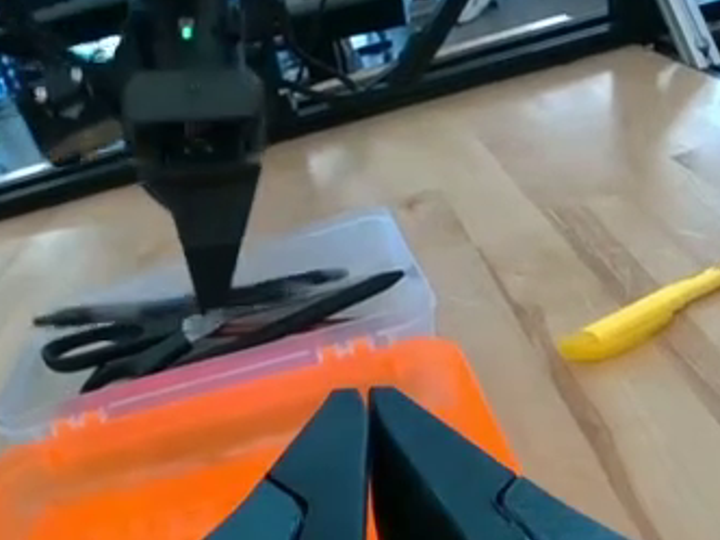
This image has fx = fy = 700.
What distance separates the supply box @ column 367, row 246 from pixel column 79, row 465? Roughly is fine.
8 inches
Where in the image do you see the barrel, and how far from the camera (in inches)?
This photo doesn't show any barrel.
